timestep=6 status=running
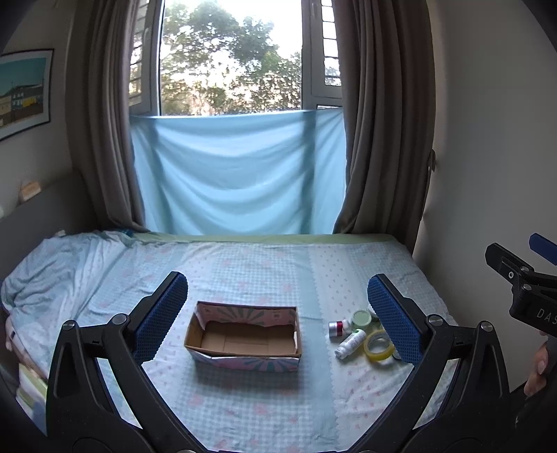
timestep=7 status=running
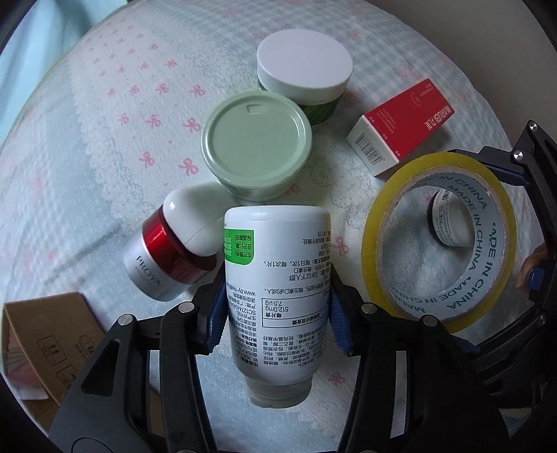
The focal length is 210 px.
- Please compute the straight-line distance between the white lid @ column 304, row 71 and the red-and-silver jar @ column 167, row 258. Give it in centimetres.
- The distance is about 12.5 centimeters.
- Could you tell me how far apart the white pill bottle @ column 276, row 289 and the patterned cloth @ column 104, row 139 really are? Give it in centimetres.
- ~19.9 centimeters
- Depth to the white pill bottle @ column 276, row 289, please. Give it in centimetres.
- Close to 7.5 centimeters.
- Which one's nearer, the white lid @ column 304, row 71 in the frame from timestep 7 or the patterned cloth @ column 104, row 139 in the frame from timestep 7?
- The white lid, it seems.
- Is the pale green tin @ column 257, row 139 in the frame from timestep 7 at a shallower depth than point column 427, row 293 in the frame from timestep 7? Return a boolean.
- true
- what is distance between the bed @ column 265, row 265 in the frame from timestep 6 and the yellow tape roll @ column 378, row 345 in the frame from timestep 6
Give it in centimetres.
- My estimate is 54.9 centimeters.
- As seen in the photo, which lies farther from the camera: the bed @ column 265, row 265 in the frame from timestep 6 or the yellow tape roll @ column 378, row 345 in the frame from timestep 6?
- The bed is more distant.
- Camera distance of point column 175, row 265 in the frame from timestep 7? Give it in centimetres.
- Around 9.7 centimeters.
